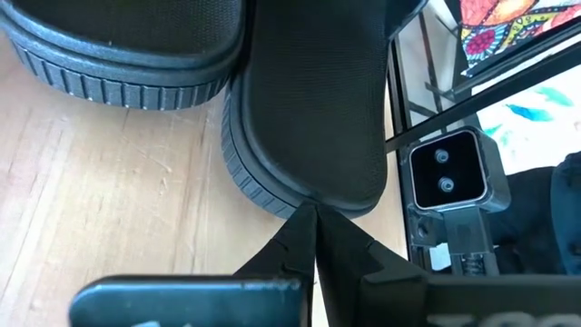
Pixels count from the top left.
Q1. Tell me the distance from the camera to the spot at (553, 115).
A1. 59.0 inches.

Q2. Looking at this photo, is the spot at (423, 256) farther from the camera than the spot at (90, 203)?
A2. Yes.

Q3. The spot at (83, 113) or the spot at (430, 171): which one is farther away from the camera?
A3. The spot at (430, 171).

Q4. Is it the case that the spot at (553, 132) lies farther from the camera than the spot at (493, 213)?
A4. Yes.

